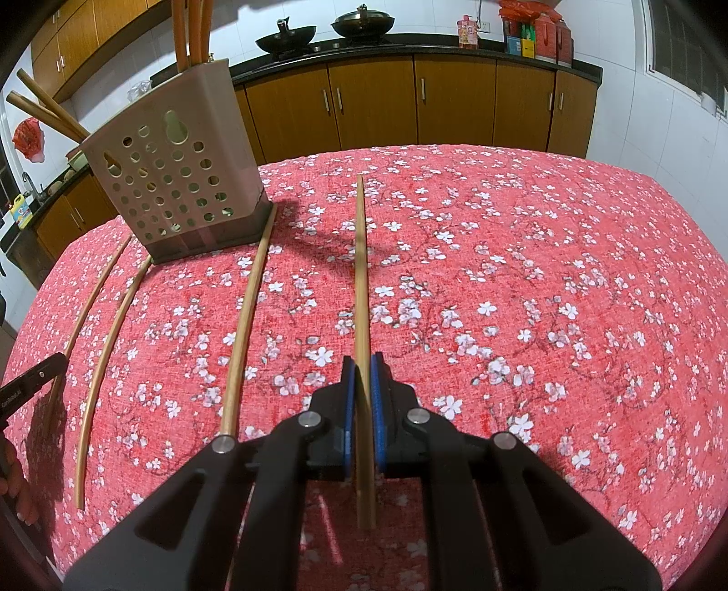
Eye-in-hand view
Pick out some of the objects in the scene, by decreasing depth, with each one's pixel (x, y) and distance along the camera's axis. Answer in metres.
1. wooden cabinet: [293, 116]; 1.039 m
2. wooden cabinet: [374, 98]; 1.014 m
3. wooden cabinet: [456, 94]; 0.996 m
4. wooden cabinet: [524, 96]; 0.961 m
5. wooden cabinet: [241, 98]; 0.925 m

